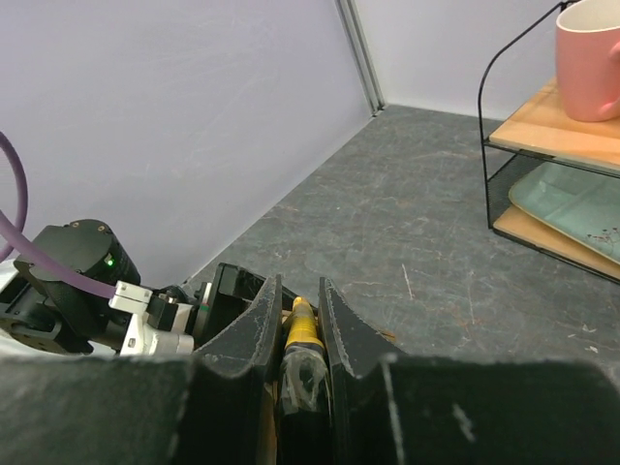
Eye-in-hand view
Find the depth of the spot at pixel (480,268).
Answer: Estimated at 52.5 centimetres.
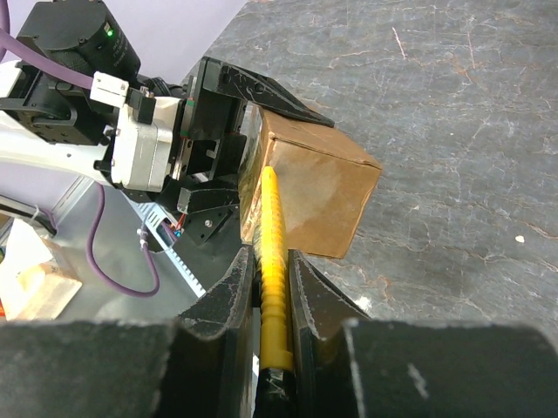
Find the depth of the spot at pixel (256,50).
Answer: Estimated at 61.6 centimetres.
